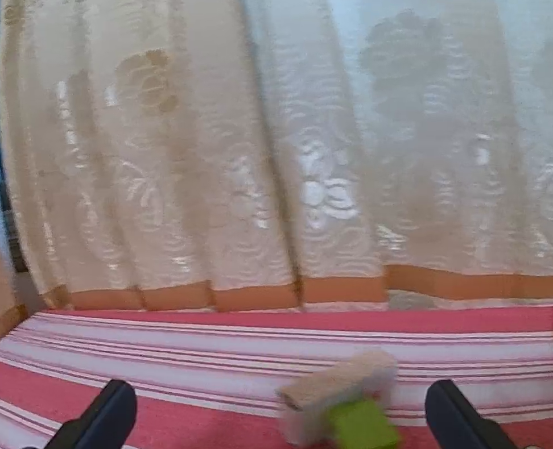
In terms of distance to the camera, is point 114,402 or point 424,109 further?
point 424,109

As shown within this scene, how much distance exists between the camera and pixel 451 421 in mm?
77

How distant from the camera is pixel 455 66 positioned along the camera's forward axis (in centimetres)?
26.6

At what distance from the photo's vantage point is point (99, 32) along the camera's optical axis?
30.3 cm

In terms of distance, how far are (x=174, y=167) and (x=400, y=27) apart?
266 mm

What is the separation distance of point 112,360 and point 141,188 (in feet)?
0.60

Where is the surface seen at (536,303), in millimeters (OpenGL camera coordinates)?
(303, -78, -315)

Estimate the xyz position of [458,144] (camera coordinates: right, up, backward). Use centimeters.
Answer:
(16.9, 8.2, -29.1)

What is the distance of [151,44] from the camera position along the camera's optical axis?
312 millimetres

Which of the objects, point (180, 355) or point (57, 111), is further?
point (57, 111)

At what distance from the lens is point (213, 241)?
0.35m

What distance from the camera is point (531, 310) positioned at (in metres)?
0.30

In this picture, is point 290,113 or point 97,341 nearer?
point 290,113

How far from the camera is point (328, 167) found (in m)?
0.30

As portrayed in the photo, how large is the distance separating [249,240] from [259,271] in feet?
0.12

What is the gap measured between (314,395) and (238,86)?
25.7cm

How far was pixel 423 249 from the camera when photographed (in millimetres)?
342

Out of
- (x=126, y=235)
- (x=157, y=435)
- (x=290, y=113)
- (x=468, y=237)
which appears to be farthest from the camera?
(x=126, y=235)

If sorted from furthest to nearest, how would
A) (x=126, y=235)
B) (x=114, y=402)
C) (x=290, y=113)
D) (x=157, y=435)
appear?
(x=126, y=235)
(x=290, y=113)
(x=157, y=435)
(x=114, y=402)

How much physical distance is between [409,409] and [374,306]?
150 millimetres

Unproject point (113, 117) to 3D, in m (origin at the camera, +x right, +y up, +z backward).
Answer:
(-0.173, 0.121, -0.335)

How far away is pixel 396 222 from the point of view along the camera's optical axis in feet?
1.14

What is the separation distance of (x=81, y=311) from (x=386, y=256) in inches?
15.67
